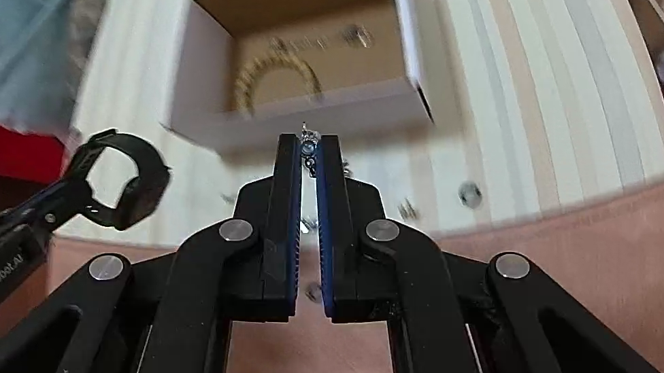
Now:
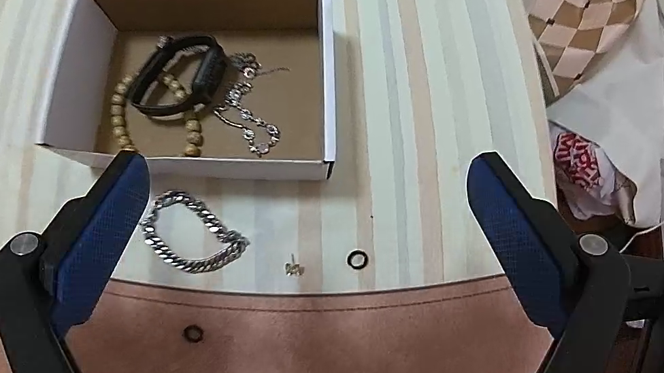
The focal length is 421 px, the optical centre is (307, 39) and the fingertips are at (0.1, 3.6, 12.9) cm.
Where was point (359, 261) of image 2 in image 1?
[473, 199]
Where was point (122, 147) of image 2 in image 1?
[248, 124]
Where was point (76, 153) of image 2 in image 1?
[202, 137]
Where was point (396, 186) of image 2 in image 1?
[500, 121]
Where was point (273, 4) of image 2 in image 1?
out of view
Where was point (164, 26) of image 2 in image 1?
[269, 23]
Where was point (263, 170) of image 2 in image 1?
[366, 116]
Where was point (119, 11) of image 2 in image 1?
[228, 15]
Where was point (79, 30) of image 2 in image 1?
[195, 34]
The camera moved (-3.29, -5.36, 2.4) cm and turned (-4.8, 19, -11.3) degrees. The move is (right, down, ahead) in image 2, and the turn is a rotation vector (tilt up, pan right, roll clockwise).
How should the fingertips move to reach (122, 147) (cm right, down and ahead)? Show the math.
In image 1: (248, 124)
Lens distortion: too large to triangulate
Estimated depth ~ 27.7 cm
Right of the camera ~ -13.4 cm
Down from the camera ~ 7.8 cm
From the fingertips = (right, down, depth) - fingertips = (-13.4, 7.8, 27.7) - (0.1, 3.6, 12.9) = (-13.5, 4.2, 14.8) cm
If I closed now, would that point be between the fingertips? no
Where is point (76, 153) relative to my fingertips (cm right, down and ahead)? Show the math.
In image 1: (202, 137)
Lens distortion: too large to triangulate
Estimated depth ~ 21.8 cm
Right of the camera ~ -13.9 cm
Down from the camera ~ 6.8 cm
From the fingertips = (right, down, depth) - fingertips = (-13.9, 6.8, 21.8) - (0.1, 3.6, 12.9) = (-14.0, 3.2, 8.9) cm
If I closed now, would that point be between the fingertips? no
